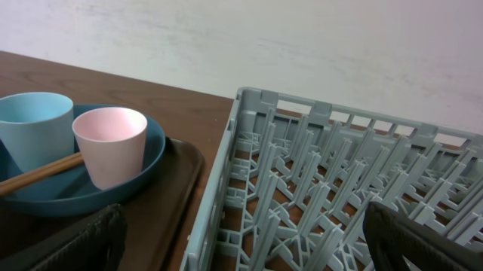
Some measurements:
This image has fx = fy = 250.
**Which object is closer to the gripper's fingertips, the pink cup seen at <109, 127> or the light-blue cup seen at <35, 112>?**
the pink cup

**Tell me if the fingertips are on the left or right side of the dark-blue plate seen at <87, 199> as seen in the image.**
right

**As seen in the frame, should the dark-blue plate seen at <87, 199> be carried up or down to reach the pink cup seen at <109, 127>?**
up

